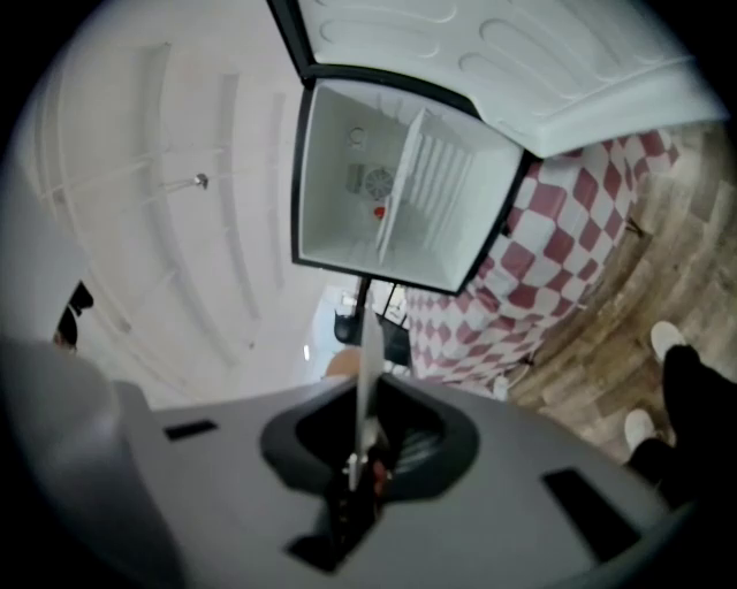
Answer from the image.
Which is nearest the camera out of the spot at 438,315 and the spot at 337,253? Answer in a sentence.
The spot at 337,253 sits closer.
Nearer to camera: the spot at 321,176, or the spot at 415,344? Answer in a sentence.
The spot at 321,176 is closest.
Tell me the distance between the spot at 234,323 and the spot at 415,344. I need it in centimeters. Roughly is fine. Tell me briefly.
Roughly 382 cm in a straight line.
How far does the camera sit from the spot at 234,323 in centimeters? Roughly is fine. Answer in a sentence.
I'd estimate 303 cm.
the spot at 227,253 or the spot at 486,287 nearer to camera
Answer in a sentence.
The nearer one is the spot at 486,287.
